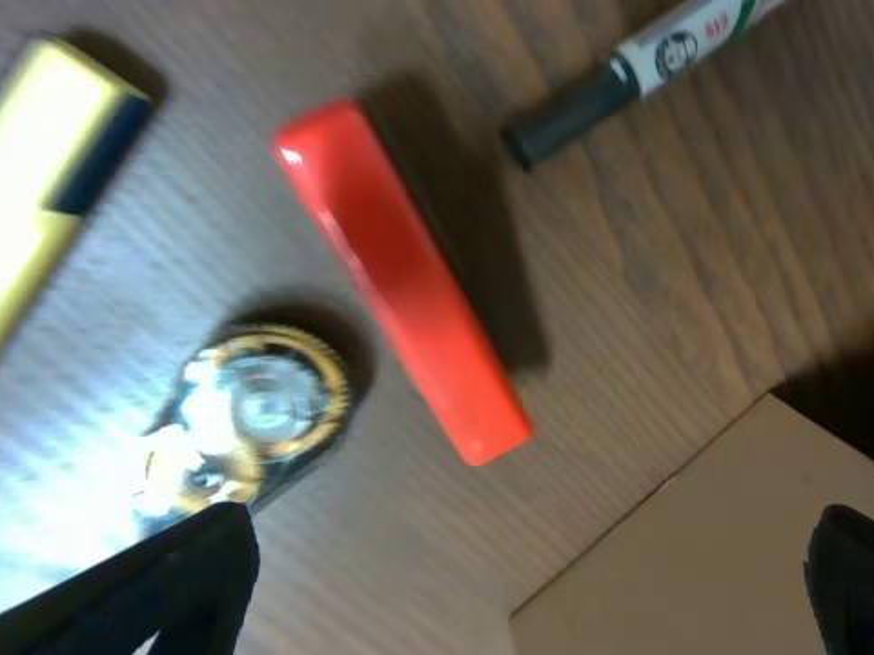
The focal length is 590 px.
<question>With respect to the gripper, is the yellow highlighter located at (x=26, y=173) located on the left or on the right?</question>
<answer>left</answer>
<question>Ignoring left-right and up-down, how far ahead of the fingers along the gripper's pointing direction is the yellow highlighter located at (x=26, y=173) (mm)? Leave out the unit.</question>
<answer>62</answer>
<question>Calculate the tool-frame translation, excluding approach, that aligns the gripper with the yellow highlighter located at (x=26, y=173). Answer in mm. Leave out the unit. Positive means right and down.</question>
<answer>(-111, -46)</answer>
